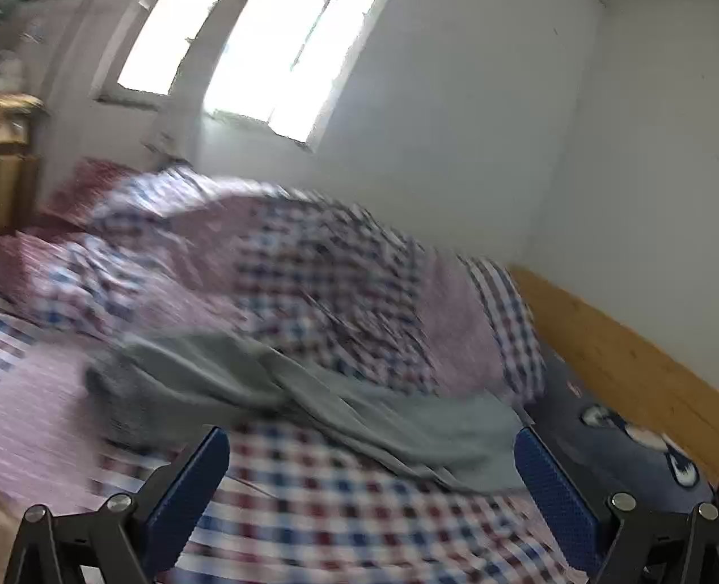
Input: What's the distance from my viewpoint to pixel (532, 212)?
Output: 160.2 cm
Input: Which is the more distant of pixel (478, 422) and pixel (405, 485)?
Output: Pixel (478, 422)
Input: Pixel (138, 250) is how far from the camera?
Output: 71.2 cm
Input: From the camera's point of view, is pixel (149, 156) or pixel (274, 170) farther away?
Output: Pixel (274, 170)
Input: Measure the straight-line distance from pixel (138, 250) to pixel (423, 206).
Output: 112.0 cm
